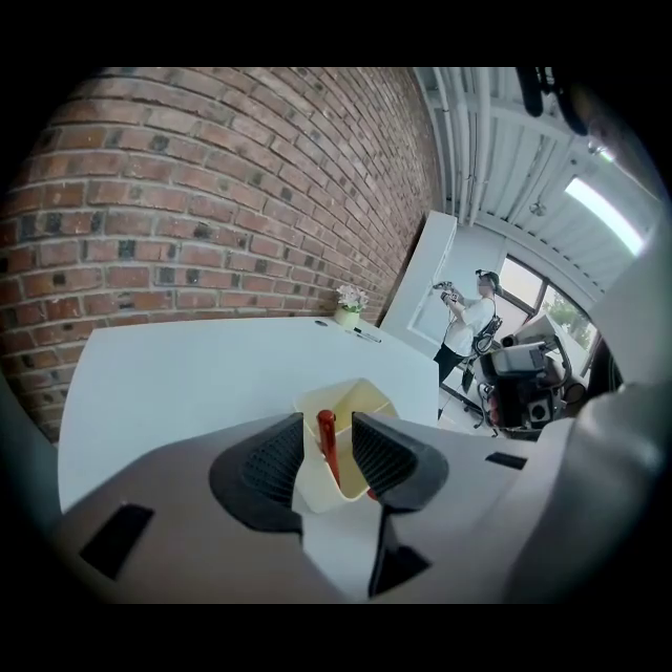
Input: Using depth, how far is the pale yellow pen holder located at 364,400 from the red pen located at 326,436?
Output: 10.7 centimetres.
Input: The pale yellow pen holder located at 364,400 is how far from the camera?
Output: 20.2 centimetres.
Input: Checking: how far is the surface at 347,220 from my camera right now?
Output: 59.2 centimetres.
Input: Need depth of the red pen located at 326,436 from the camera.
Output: 10.6 centimetres.
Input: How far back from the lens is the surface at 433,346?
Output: 131.3 centimetres.
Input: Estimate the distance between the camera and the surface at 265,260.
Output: 43.5 centimetres.
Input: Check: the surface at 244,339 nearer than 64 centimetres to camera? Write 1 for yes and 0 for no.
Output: 1
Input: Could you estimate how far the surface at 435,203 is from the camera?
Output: 131.5 centimetres.
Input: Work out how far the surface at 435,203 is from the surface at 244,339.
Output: 226.5 centimetres.
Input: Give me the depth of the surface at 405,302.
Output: 137.7 centimetres.
